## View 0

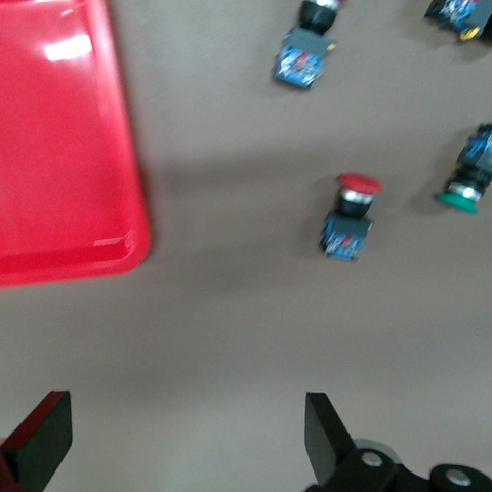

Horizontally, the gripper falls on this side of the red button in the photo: left
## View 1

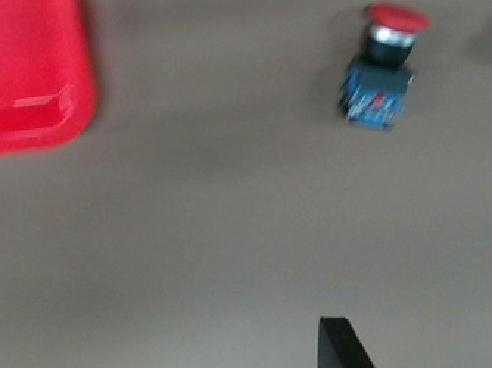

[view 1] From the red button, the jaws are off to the left as seen in the photo.
